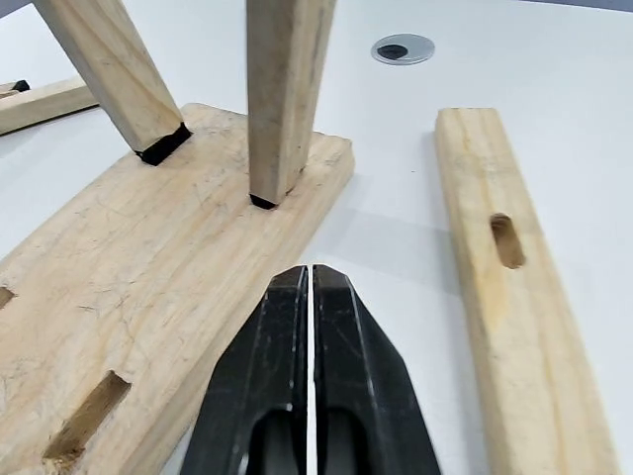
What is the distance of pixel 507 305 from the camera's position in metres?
0.13

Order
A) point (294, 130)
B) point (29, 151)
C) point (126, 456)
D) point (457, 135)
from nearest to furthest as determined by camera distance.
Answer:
point (126, 456) < point (294, 130) < point (457, 135) < point (29, 151)

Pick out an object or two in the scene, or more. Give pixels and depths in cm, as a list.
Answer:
- loose leg (504, 276): 13.7 cm

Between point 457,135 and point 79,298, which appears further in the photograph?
point 457,135

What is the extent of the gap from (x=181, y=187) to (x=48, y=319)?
95 mm

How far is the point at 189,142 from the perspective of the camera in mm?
210

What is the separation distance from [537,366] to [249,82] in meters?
0.16

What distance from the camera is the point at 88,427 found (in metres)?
0.12

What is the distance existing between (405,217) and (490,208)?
4.6 cm

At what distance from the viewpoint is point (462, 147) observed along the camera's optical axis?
18.5 centimetres

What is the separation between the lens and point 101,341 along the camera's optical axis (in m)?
0.13

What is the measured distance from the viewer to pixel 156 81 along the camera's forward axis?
17.7 centimetres

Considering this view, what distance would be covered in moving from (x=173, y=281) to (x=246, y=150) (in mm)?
99

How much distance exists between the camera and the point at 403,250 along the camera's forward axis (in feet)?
0.58

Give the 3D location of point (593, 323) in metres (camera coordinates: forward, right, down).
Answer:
(0.144, 0.135, 0.032)

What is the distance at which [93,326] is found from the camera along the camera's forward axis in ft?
0.45

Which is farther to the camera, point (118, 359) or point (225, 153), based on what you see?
point (225, 153)

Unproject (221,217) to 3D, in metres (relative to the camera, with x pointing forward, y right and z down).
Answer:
(0.168, -0.052, -0.022)
